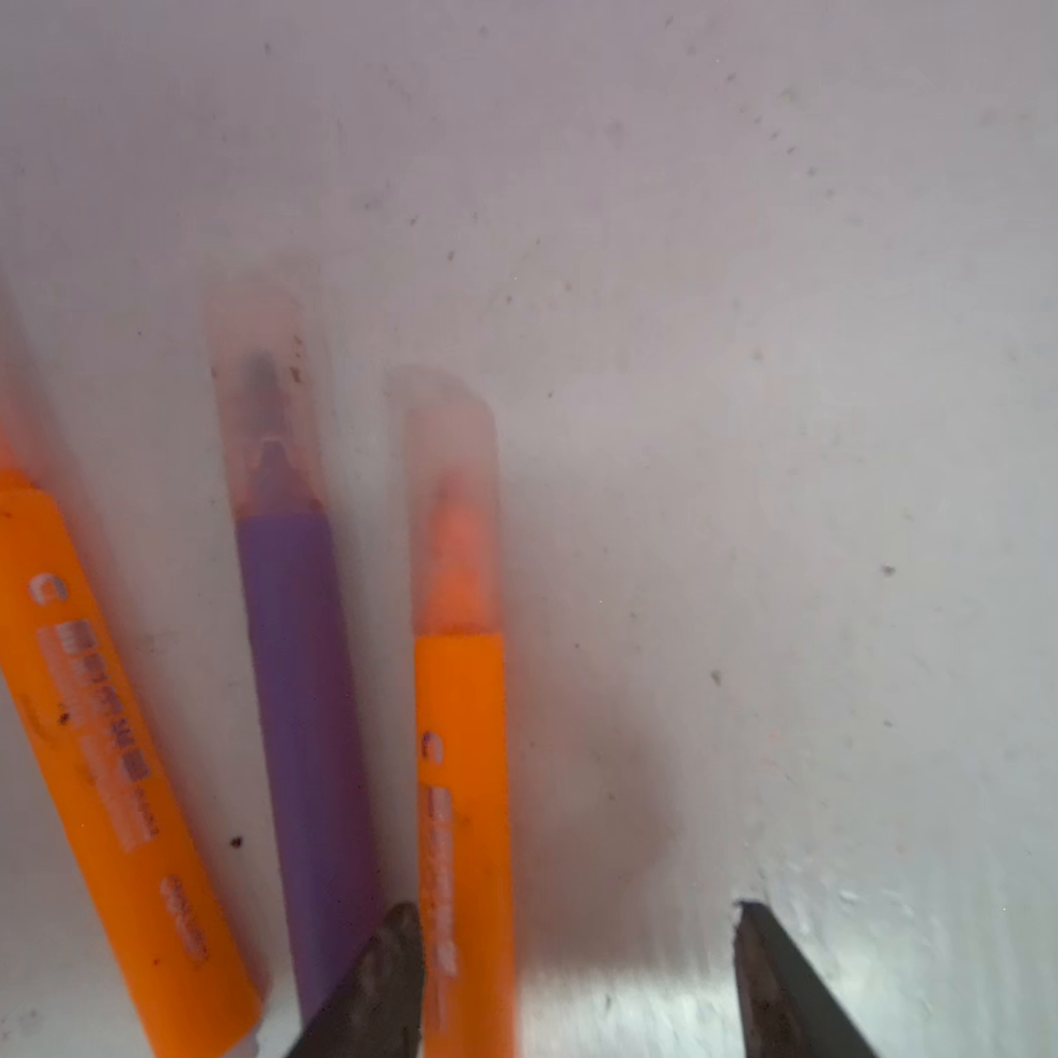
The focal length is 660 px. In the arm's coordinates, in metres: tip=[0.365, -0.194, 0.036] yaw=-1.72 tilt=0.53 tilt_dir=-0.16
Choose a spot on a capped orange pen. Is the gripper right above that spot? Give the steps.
Capped orange pen: at (460, 809)
Going straight down, the gripper lands at: (571, 887)
Gap right in the picture ≈ -0.018 m
Gap up in the picture ≈ 0.017 m
Picture right, in the arm's axes = (cos(yaw), sin(yaw)) = (cos(-1.72), sin(-1.72)) = (-0.149, -0.989)
Picture up, in the arm's axes = (-sin(yaw), cos(yaw)) = (0.989, -0.149)
Move = gap right × picture right + gap up × picture up = -0.018 × (-0.149, -0.989) + 0.017 × (0.989, -0.149) = (0.019, 0.015) m
Target = tip + move = (0.365, -0.194) + (0.019, 0.015) = (0.384, -0.179) m
Length of the move = √(0.019² + 0.015²) = 0.024 m
Lined up (within 0.02 m)? 0.024 ≥ 0.02, so no
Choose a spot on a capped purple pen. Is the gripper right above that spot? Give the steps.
Capped purple pen: at (303, 759)
Going straight down, the gripper lands at: (571, 887)
Gap right in the picture ≈ -0.044 m
Gap up in the picture ≈ 0.024 m
Picture right, in the arm's axes = (cos(yaw), sin(yaw)) = (cos(-1.72), sin(-1.72)) = (-0.149, -0.989)
Picture up, in the arm's axes = (-sin(yaw), cos(yaw)) = (0.989, -0.149)
Move = gap right × picture right + gap up × picture up = -0.044 × (-0.149, -0.989) + 0.024 × (0.989, -0.149) = (0.030, 0.040) m
Target = tip + move = (0.365, -0.194) + (0.030, 0.040) = (0.395, -0.154) m
Length of the move = √(0.030² + 0.040²) = 0.050 m
Lined up (within 0.02 m)? 0.050 ≥ 0.02, so no
